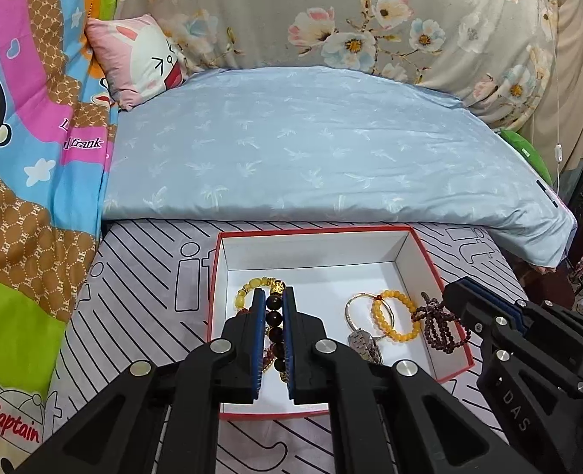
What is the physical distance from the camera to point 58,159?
306 mm

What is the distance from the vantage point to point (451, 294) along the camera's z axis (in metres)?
0.138

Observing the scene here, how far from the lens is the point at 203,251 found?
1.088ft

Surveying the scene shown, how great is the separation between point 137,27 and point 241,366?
38.15 inches

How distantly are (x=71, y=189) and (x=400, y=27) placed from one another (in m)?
1.161

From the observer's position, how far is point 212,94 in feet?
2.266

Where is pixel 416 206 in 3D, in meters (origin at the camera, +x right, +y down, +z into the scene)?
(0.198, -0.047, 0.378)

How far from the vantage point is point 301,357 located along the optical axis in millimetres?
77

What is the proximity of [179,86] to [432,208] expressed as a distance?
89.9 cm

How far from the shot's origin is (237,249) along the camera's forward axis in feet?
0.950

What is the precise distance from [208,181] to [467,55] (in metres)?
1.166

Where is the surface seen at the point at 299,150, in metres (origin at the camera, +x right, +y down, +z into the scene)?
(0.016, -0.158, 0.463)

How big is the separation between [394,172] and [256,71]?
733 mm

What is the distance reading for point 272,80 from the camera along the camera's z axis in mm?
800

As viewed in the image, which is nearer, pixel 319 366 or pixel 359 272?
pixel 319 366

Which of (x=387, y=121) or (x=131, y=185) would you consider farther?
(x=387, y=121)

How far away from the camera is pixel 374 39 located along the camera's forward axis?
0.782 meters

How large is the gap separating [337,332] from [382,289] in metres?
0.085

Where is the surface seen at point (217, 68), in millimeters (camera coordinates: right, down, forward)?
(-284, -670, 864)

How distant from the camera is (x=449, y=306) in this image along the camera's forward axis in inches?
5.44

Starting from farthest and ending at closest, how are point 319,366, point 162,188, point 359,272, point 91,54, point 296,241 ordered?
point 91,54
point 162,188
point 359,272
point 296,241
point 319,366

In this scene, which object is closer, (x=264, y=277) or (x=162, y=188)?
(x=264, y=277)

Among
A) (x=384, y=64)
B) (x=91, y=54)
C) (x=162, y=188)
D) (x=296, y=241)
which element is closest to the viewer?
(x=296, y=241)
